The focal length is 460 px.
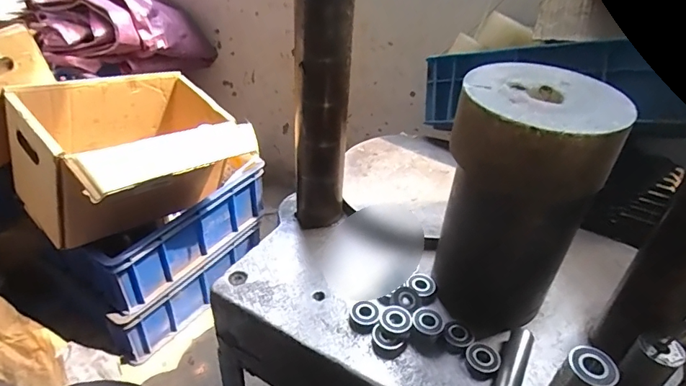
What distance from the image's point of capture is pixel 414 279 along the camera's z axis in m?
0.55

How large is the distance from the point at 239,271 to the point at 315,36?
0.29 metres

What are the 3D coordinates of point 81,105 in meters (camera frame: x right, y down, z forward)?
(-0.465, -0.156, 0.818)

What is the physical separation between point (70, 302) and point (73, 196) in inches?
17.23

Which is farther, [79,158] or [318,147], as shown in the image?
[79,158]

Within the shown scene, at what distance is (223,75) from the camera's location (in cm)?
139.9

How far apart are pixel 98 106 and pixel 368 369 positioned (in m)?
0.69

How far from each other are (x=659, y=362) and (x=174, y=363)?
839 mm

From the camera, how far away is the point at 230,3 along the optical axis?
49.82 inches

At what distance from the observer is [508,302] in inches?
19.75

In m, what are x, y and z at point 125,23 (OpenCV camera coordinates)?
(-0.514, -0.402, 1.089)

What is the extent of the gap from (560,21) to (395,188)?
35.4 centimetres

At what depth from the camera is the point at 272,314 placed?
1.700ft

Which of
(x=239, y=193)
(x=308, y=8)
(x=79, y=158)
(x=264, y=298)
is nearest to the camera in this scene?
(x=308, y=8)

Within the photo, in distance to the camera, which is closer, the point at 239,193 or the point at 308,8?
the point at 308,8

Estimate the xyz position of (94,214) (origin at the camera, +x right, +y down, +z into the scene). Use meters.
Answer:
(-0.411, 0.035, 0.759)

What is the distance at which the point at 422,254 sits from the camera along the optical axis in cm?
59.5

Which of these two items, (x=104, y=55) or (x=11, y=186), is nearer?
(x=11, y=186)

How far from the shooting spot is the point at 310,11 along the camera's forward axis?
1.560 ft

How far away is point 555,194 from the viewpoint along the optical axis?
1.322 ft

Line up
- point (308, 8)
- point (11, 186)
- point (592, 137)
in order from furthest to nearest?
point (11, 186), point (308, 8), point (592, 137)

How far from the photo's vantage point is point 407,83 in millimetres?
1136

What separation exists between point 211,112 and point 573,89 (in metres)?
0.75
